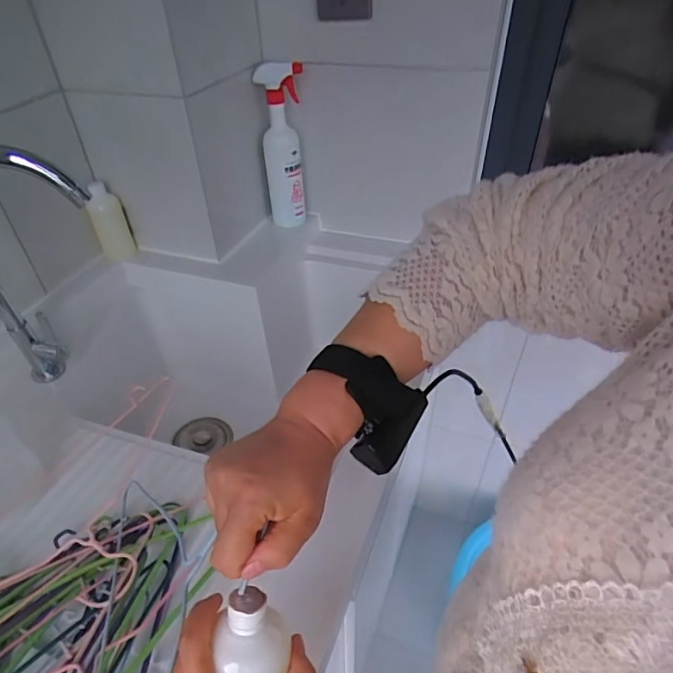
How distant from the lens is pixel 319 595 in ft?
4.283

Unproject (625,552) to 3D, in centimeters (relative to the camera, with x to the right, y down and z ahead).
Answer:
(10.8, 8.2, 17.8)

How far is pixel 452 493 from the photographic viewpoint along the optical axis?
1445 millimetres

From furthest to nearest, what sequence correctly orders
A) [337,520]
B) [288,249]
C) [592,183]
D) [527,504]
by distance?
[337,520], [288,249], [592,183], [527,504]

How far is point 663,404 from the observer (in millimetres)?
197

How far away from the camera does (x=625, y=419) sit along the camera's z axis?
206 millimetres

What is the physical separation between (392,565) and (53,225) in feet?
3.992

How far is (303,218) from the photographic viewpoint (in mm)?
999

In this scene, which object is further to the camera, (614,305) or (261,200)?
(261,200)

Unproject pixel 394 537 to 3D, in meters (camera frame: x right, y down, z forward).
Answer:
(0.173, 0.609, 1.401)

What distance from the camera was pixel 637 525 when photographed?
0.180m

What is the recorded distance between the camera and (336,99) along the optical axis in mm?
932

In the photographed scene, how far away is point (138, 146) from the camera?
795mm

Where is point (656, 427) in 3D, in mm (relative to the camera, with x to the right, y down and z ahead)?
(127, 37, 194)

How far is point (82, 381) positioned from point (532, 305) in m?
0.678

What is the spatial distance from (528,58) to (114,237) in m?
0.848

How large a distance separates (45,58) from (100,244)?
0.277 m

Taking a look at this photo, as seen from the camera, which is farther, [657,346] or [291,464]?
[291,464]

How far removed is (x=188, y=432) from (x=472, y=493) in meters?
0.934

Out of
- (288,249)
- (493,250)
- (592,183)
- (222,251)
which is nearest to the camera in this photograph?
(592,183)

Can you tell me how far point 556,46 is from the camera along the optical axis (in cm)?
97.8
